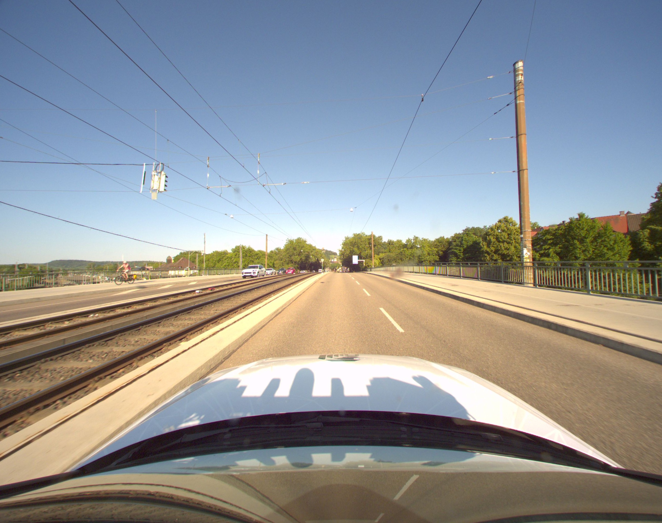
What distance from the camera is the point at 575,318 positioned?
5582 millimetres

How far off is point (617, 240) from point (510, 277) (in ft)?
101

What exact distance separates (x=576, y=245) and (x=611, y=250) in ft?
10.1

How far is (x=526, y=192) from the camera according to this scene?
41.2ft

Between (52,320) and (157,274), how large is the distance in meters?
24.4

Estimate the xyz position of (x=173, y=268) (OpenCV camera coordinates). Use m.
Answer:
(-19.94, 0.96, 30.36)

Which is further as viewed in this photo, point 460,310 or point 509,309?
point 460,310

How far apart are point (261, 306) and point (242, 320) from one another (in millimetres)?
2075

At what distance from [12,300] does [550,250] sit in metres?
49.7

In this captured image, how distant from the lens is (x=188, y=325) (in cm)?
620

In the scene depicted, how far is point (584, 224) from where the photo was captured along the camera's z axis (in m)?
30.6

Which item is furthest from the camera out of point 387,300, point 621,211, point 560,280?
point 621,211

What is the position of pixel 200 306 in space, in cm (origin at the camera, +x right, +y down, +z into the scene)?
(-462, 156, 846)

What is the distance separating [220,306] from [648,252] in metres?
54.1

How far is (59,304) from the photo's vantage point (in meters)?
11.9

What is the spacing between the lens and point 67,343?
4.87m

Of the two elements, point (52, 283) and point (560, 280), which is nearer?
point (560, 280)

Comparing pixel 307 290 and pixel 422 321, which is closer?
pixel 422 321

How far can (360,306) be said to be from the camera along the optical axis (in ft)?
27.8

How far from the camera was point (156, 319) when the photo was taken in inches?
252

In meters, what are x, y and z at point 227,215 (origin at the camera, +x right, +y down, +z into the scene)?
(-13.13, -5.31, 29.99)

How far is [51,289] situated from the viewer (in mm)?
16703

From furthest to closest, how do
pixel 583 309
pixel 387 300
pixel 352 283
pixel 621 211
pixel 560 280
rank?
pixel 621 211
pixel 352 283
pixel 560 280
pixel 387 300
pixel 583 309
